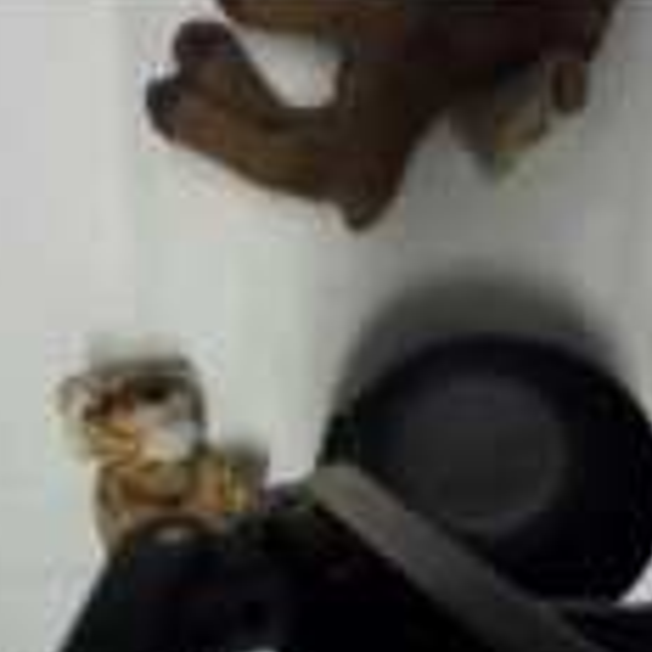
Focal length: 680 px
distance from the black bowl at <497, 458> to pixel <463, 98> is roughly 7.8 inches
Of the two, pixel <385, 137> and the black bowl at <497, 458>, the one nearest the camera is pixel <385, 137>.
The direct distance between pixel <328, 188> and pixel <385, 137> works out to 1.4 inches.
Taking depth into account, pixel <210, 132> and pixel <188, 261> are 3.2 inches apart.
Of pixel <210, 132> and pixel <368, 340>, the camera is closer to pixel <210, 132>.
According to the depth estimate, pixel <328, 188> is 12.5 inches from the camera.
